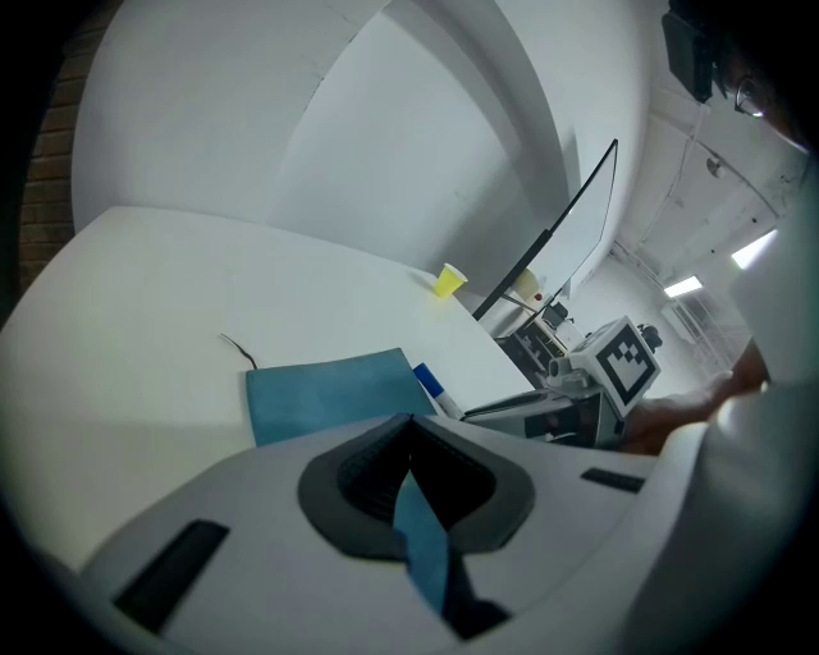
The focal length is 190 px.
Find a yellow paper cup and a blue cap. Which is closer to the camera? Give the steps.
Yellow paper cup: at (451, 278), depth ≈ 48.8 cm
Blue cap: at (425, 376), depth ≈ 20.5 cm
Comparison: 20.5 < 48.8
Closer: blue cap
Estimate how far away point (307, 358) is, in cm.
17.1
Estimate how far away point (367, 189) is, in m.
0.51
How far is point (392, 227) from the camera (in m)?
0.65
